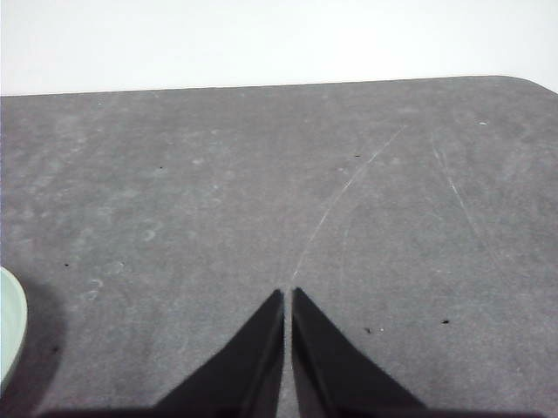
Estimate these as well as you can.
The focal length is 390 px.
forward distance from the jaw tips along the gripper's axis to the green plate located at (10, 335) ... 0.09 m
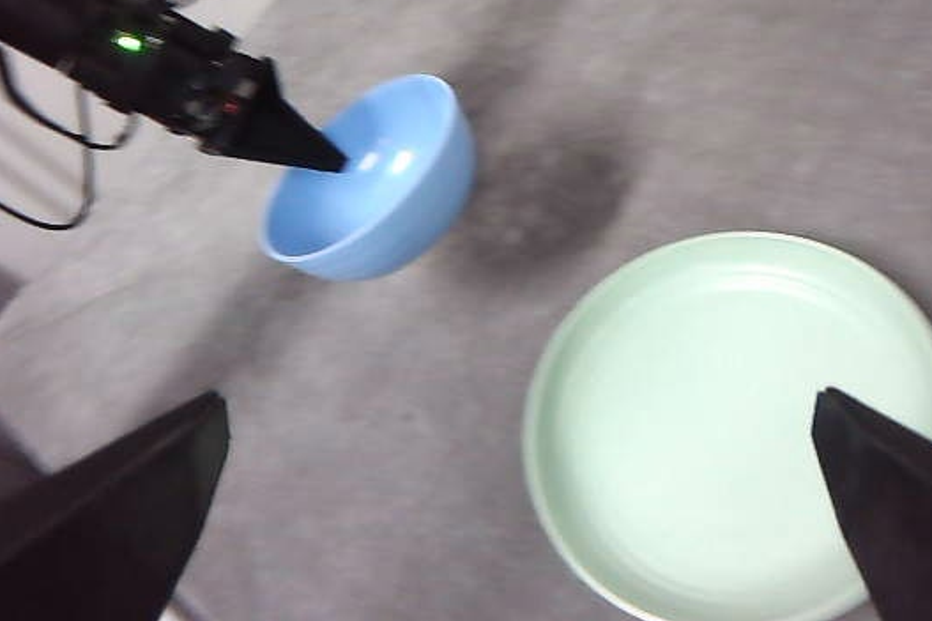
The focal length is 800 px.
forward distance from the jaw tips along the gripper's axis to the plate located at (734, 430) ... 0.23 m
